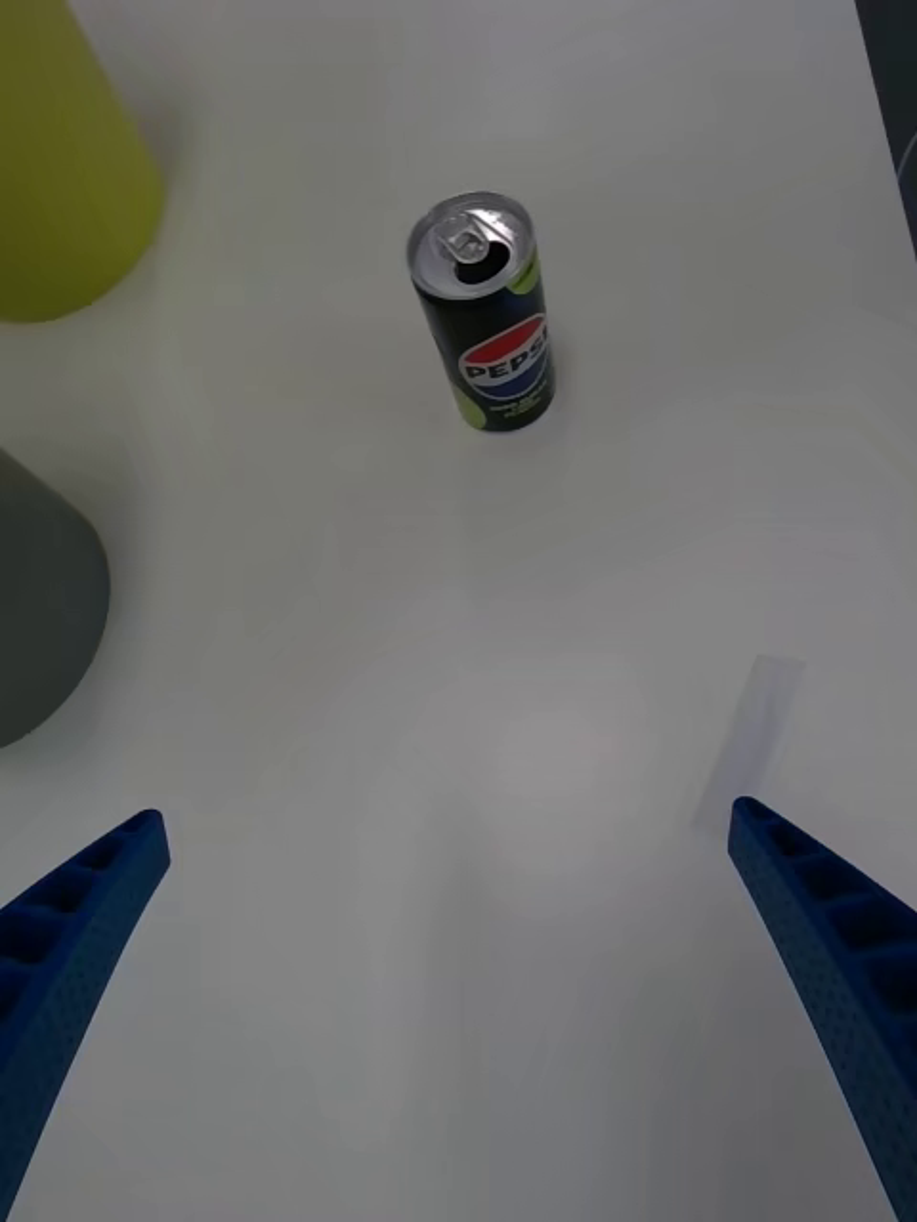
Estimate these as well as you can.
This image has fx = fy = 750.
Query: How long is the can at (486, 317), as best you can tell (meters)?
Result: 0.110 metres
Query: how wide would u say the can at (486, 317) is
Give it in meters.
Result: 0.051 metres
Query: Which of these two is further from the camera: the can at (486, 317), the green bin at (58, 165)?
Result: the green bin
